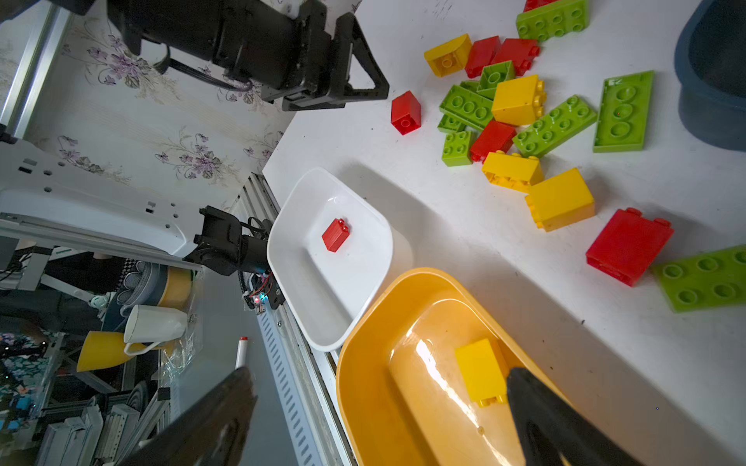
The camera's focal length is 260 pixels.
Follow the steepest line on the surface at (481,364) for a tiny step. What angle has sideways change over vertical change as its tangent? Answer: 88 deg
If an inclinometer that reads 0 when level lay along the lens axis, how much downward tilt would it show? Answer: 46 deg
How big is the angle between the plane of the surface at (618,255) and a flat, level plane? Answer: 2 deg
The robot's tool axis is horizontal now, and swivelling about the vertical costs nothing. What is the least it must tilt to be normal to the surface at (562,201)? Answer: 87 deg
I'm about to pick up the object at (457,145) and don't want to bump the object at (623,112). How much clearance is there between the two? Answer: 109 mm
